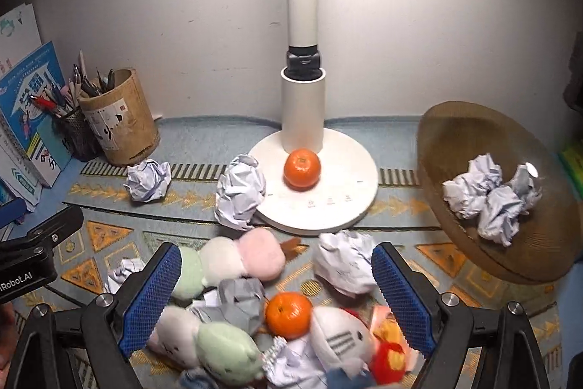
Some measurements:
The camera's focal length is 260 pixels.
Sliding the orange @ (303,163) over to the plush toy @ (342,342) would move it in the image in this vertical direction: down.
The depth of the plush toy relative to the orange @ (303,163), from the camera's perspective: closer.
